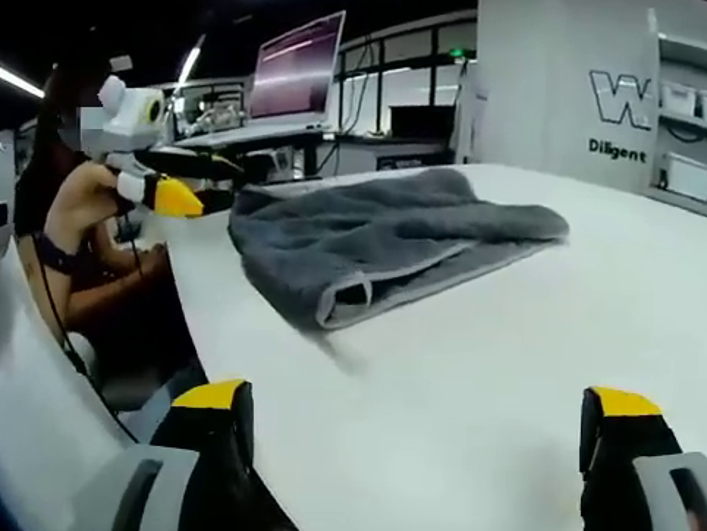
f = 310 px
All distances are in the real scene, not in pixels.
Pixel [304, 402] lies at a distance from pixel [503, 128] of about 294 cm.
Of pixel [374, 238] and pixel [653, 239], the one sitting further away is pixel [653, 239].
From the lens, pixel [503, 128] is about 239 cm away.
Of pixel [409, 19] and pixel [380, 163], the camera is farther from pixel [409, 19].
